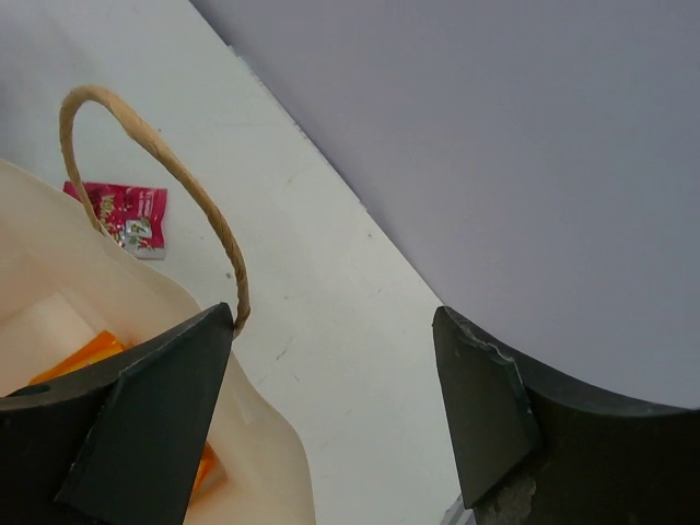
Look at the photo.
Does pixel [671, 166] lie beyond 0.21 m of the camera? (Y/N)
Y
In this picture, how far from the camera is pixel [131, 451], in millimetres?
roughly 82 mm
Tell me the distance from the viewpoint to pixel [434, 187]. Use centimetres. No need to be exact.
roughly 53 cm
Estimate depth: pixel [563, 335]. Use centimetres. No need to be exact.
roughly 51 cm
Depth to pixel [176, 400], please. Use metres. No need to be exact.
roughly 0.10 m
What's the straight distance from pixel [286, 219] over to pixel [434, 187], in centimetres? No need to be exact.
roughly 20 cm
